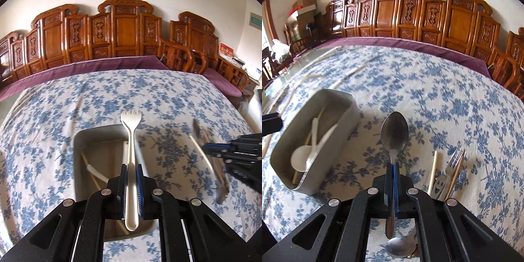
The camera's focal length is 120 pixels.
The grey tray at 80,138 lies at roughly 24.4 cm from the camera.
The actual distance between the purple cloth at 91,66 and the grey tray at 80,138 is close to 82.5 cm.
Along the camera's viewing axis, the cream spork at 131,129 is 15.1 cm out.
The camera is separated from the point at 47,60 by 87.2 cm.
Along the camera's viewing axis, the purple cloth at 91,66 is 84.8 cm out.
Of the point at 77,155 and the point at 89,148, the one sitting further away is the point at 89,148.
